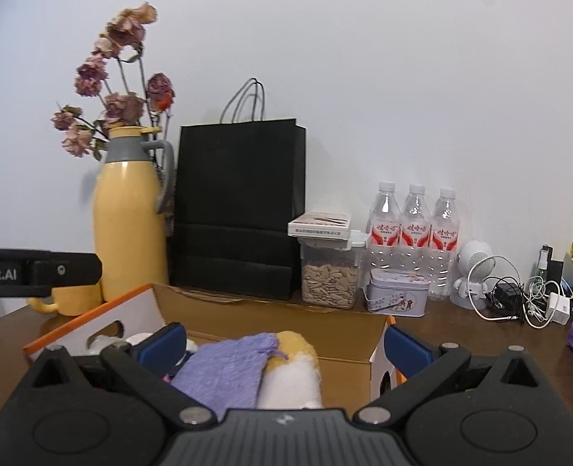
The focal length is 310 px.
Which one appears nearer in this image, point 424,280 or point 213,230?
point 424,280

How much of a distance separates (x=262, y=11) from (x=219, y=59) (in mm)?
158

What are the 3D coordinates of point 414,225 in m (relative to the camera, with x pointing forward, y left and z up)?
(0.549, -0.244, 0.017)

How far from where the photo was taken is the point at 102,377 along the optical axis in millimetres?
71

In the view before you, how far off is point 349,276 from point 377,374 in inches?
9.13

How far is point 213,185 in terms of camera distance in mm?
570

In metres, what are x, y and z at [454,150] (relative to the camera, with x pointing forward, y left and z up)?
(0.547, -0.346, 0.177)

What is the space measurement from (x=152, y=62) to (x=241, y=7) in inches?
10.78

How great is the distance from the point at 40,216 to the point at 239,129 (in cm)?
90.0

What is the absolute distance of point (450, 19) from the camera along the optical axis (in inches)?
19.23

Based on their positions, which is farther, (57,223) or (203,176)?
(57,223)

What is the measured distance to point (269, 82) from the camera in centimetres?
61.3

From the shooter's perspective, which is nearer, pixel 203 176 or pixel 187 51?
pixel 203 176

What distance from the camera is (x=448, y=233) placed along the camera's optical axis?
0.532 meters

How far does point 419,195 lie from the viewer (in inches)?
22.01

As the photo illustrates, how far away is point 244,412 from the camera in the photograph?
2.13 inches

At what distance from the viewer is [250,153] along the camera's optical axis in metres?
0.541

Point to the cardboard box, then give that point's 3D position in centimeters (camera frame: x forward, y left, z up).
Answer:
(340, 334), at (34.6, -6.5, -12.0)

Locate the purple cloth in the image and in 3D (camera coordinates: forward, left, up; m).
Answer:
[224, 371], at (0.247, 0.055, -0.122)
